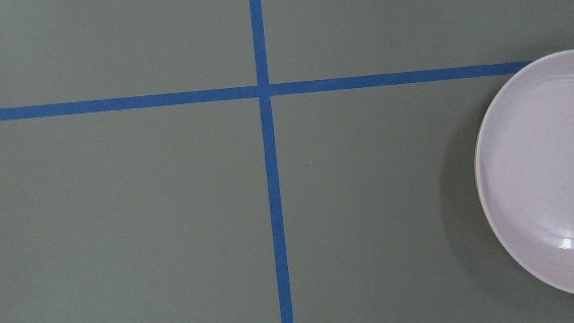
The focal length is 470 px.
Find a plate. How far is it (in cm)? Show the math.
Pixel: (525, 139)
Edges: (524, 68), (524, 266)
Size in pixels = 266 - 68 = 198 px
Actual size ≈ 15.9 cm
Depth = focal length · actual size / size in pixels = 470 · 15.9 / 198 = 37.7 cm
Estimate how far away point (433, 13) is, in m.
0.41
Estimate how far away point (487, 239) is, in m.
0.40
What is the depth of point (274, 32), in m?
0.41
